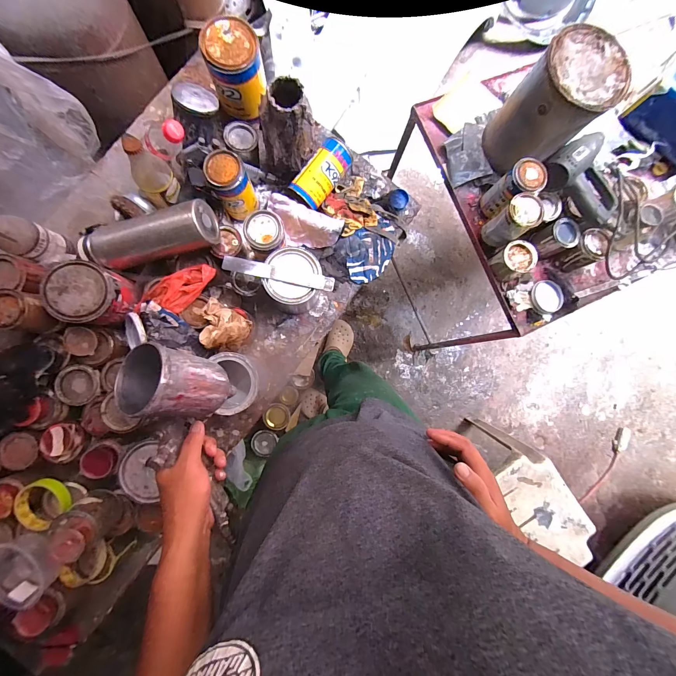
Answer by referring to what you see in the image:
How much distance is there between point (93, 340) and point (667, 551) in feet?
5.848

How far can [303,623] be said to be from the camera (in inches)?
8.66

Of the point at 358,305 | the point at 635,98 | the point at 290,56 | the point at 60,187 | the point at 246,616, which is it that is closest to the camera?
the point at 246,616

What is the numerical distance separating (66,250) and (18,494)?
456mm

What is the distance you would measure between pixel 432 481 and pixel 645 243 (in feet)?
3.055

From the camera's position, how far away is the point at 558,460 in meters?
1.455

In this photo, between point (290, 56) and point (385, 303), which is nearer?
point (290, 56)

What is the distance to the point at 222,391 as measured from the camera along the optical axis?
388 mm

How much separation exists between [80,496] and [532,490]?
3.934 ft

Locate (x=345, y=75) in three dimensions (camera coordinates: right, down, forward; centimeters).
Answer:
(2.4, -88.2, 103.9)

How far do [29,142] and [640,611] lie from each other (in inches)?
45.17

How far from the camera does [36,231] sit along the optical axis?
0.553m

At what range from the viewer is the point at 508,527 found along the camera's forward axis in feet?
1.134

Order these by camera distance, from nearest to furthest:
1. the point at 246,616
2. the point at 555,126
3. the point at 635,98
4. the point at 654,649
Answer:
the point at 654,649 < the point at 246,616 < the point at 555,126 < the point at 635,98

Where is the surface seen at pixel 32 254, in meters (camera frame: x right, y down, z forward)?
(-0.559, -0.153, 0.567)

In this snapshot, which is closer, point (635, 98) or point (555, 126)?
point (555, 126)

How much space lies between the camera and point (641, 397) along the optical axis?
151.9 cm

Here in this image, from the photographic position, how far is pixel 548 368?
1.505m

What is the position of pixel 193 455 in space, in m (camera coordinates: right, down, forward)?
(-0.176, 0.143, 0.376)

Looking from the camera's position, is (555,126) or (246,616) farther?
(555,126)

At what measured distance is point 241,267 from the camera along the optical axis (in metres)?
0.548

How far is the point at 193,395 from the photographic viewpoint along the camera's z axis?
353mm

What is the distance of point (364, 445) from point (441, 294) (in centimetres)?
125.5
